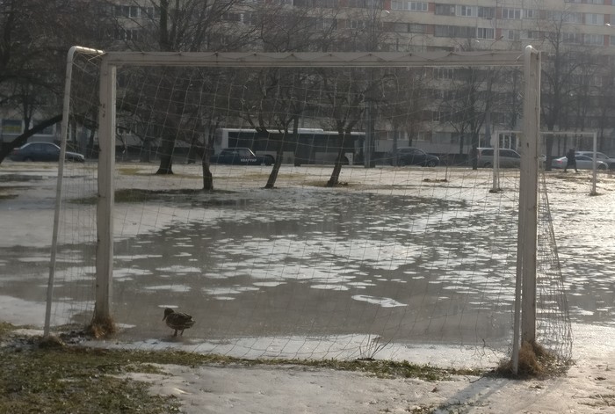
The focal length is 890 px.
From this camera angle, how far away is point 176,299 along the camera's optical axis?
9.74 meters

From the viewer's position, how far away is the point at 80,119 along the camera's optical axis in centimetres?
1075

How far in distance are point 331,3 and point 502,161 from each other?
1662cm

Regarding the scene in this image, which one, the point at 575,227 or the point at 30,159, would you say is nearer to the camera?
the point at 575,227

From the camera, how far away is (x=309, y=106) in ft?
58.6

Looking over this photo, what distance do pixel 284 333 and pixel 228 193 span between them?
18.1m

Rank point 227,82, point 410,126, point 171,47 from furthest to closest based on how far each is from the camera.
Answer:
point 171,47 > point 227,82 > point 410,126

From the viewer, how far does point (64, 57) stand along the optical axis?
23.0m

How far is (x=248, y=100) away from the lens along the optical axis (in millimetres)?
19375

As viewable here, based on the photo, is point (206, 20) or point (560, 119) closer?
point (206, 20)

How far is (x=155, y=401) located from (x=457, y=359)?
8.98ft

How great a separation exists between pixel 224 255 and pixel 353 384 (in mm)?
8007

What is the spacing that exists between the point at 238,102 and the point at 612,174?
37941 millimetres

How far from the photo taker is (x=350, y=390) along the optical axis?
5.67m

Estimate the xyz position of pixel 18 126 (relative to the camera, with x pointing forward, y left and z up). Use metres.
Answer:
(62.56, 20.32, 5.67)

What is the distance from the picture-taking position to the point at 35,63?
23.5 metres

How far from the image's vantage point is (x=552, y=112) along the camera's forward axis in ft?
192

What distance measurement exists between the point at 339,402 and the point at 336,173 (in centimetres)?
1570

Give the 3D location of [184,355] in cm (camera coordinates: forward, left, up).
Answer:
(672, 92, -112)

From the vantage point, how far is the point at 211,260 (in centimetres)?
1306

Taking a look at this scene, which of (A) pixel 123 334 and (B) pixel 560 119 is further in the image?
(B) pixel 560 119

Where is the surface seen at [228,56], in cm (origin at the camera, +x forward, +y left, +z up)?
(723, 64, 122)

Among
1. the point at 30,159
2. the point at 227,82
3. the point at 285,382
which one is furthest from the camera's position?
the point at 30,159
